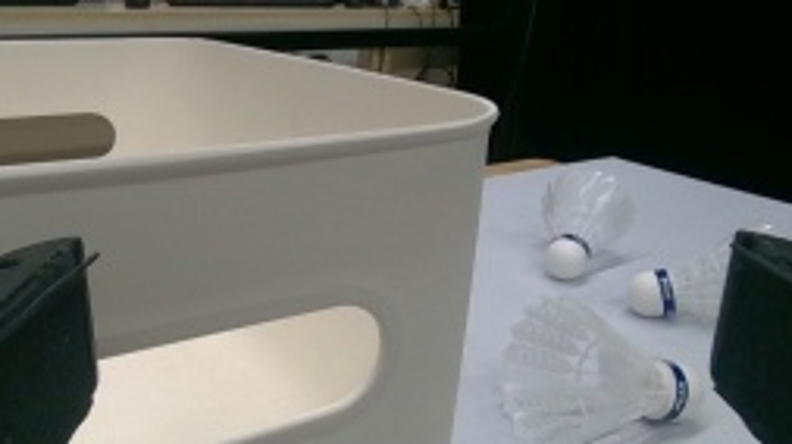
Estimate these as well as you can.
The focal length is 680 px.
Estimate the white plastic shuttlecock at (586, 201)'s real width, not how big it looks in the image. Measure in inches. 2.2 inches
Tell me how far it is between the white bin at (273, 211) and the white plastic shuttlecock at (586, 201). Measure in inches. 14.8 inches
